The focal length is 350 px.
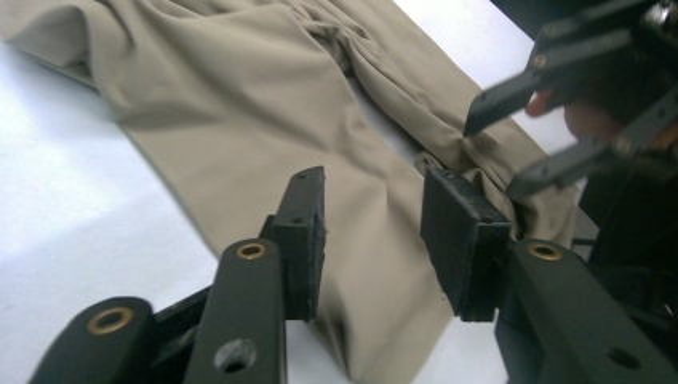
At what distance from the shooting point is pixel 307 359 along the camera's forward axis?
162 millimetres

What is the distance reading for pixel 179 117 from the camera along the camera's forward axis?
19.1cm

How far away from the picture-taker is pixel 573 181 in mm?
162

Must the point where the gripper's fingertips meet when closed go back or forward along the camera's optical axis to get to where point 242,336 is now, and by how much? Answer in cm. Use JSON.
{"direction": "back", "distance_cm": 6.2}

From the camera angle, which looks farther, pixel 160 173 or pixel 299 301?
pixel 160 173

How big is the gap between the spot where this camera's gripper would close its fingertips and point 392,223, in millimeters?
110

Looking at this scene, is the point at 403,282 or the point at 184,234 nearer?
the point at 184,234

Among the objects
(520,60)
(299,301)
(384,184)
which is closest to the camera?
(299,301)

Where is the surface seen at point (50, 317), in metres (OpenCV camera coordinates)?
(-0.110, 0.048, 0.131)

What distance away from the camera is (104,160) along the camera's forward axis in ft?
0.55

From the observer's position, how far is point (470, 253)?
0.08m

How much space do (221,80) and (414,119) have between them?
0.13 metres

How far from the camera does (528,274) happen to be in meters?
0.07

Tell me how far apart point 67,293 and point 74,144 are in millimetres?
71

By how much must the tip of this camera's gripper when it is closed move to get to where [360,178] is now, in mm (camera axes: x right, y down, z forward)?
(4, -11, 113)

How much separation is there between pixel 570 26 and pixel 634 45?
30 mm

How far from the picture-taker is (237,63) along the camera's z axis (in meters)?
0.20

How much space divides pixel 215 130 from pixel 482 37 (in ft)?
1.16

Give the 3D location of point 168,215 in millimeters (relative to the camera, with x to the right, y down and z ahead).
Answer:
(-82, 11, 167)

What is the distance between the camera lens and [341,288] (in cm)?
17.6

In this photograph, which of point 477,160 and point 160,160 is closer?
point 160,160

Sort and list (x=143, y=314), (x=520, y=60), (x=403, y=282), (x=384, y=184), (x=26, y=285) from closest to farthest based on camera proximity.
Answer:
(x=143, y=314), (x=26, y=285), (x=403, y=282), (x=384, y=184), (x=520, y=60)

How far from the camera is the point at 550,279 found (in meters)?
0.06

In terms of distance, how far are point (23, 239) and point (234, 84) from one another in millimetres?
122

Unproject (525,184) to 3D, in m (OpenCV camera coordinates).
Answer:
(0.085, -0.003, 0.158)

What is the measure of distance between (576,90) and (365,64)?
0.439ft

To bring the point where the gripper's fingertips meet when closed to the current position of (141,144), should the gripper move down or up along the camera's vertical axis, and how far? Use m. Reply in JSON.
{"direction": "up", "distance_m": 0.026}
